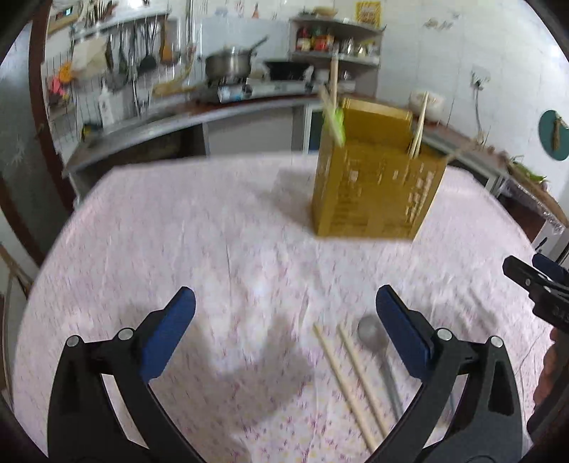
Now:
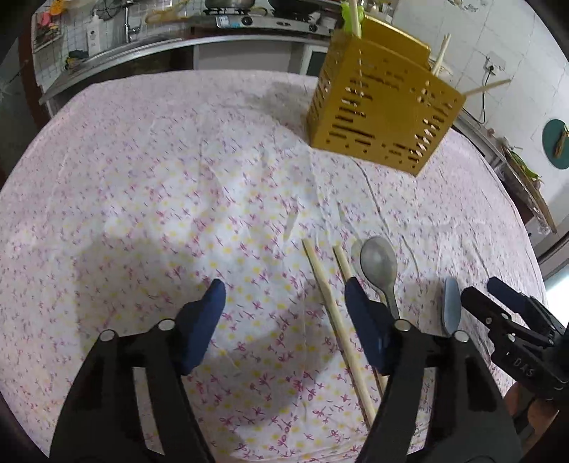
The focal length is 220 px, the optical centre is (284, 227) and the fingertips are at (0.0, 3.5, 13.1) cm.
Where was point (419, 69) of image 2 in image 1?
[397, 156]
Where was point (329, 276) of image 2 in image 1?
[333, 348]
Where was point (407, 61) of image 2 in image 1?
[386, 150]
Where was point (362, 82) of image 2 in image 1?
[351, 179]
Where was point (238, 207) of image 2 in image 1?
[263, 304]
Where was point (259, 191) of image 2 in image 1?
[278, 289]
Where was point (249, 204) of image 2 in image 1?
[271, 301]
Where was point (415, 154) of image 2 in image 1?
[408, 222]
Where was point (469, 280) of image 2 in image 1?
[465, 325]
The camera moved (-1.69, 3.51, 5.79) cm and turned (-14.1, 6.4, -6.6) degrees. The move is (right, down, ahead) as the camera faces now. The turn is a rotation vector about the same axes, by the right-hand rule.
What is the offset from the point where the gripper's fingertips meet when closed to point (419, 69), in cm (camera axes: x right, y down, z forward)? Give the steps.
Match in image 1: (397, 156)
Lens distortion: too large to triangulate
Estimated depth ≈ 13.7 cm
Right of the camera ≈ 12.7 cm
Down from the camera ≈ -14.8 cm
Offset = (right, down, depth) − fingertips = (12.7, -14.8, 13.7) − (0.0, 3.5, 13.1) = (12.7, -18.3, 0.6) cm
Is that point where the fingertips would close? no
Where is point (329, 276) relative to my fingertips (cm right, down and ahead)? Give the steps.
Match in image 1: (333, 348)
Lens distortion: too large to triangulate
Estimated depth ≈ 14.9 cm
Right of the camera = (x − centre x) × depth / focal length = (329 − 284) × 14.9 / 220 = 3.0 cm
Down from the camera = (y − centre y) × depth / focal length = (276 − 227) × 14.9 / 220 = 3.3 cm
Offset = (right, down, depth) − fingertips = (3.0, 3.3, 14.9) − (0.0, 3.5, 13.1) = (3.0, -0.2, 1.8) cm
Is that point where the fingertips would close? no
